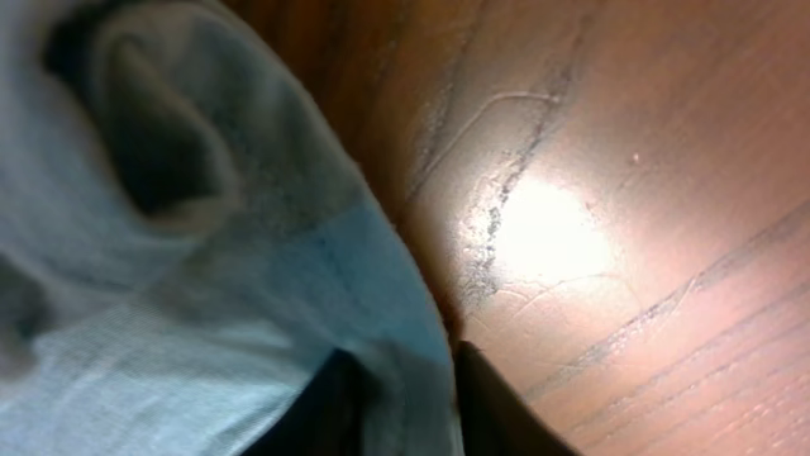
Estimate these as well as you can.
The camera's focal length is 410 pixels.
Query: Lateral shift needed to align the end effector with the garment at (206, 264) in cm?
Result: left: 4.0
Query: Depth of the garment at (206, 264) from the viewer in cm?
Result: 8.4
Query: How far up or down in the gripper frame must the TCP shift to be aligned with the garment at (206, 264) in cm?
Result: up: 2.9
